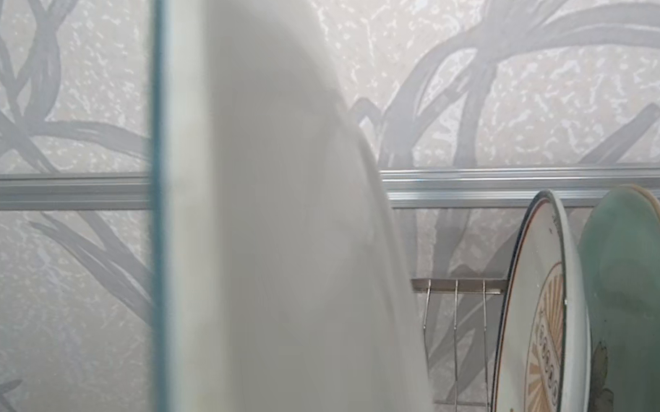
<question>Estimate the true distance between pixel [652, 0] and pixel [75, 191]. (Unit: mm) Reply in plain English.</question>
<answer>About 626 mm.</answer>
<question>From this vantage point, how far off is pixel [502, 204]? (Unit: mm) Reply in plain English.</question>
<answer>Estimated at 457 mm.</answer>
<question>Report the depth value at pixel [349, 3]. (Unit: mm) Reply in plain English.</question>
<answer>453 mm from the camera.</answer>
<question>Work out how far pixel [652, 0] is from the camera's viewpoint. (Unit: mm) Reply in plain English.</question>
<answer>Looks like 378 mm.</answer>
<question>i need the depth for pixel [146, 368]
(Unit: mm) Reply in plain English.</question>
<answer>About 731 mm.</answer>
